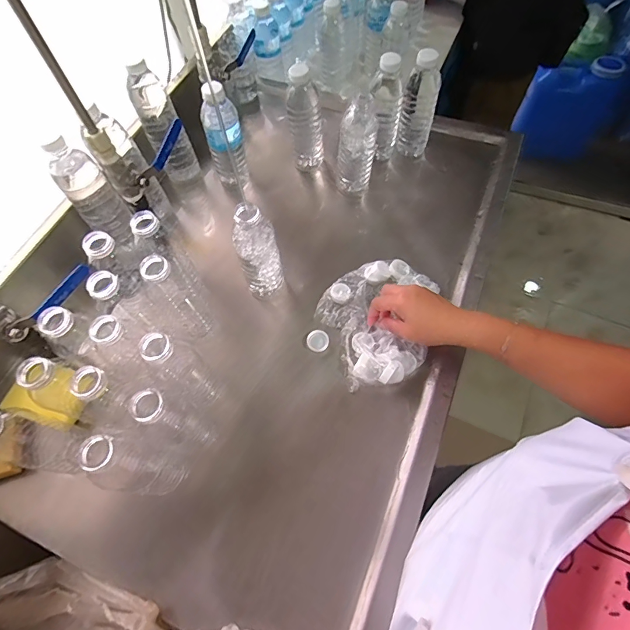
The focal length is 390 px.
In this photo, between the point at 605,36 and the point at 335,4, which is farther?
the point at 605,36

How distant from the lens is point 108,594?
0.445m

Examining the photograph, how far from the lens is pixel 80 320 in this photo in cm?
45.2

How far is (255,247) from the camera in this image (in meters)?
0.511

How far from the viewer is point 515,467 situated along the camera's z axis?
28.6 centimetres

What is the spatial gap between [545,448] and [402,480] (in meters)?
0.234

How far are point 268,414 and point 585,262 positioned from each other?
1.648 metres

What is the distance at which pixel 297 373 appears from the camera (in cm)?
56.8

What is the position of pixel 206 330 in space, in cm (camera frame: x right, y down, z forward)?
(-16.3, 2.3, 58.8)

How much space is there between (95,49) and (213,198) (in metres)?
0.311

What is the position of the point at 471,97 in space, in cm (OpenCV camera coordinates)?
(42.9, -59.9, 107.9)

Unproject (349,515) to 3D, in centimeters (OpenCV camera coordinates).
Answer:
(4.3, 25.0, 49.1)

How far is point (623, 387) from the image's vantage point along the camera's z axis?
0.390 metres

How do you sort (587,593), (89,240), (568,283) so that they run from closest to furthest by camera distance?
(587,593) < (89,240) < (568,283)

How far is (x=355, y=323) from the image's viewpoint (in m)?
0.581

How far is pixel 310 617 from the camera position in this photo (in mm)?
440

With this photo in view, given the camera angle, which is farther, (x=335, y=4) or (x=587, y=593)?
(x=335, y=4)

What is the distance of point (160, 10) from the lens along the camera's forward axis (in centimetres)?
69.9

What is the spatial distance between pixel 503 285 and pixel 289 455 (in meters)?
1.419

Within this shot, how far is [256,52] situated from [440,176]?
46.1cm

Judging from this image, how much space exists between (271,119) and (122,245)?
0.516m

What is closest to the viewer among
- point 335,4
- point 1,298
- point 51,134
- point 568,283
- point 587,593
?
point 587,593

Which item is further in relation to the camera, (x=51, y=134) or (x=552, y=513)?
(x=51, y=134)
